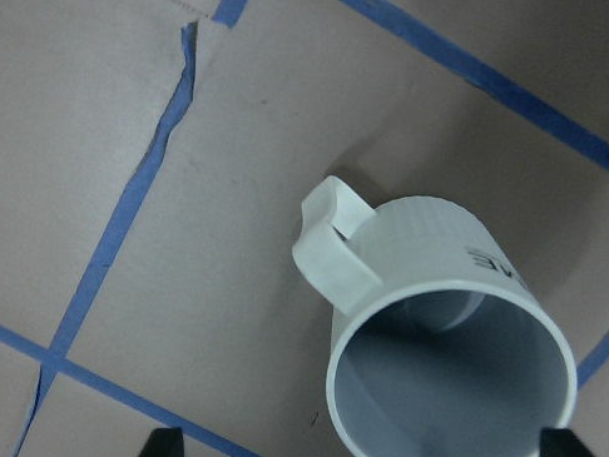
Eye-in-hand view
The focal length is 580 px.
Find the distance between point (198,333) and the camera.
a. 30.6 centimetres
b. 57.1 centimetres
a

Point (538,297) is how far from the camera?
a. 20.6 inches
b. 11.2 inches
b

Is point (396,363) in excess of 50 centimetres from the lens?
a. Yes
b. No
b

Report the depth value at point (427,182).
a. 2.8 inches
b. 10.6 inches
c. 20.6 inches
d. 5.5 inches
b

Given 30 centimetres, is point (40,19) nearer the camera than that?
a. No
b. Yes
b

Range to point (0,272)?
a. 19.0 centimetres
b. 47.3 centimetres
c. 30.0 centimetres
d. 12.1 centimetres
c

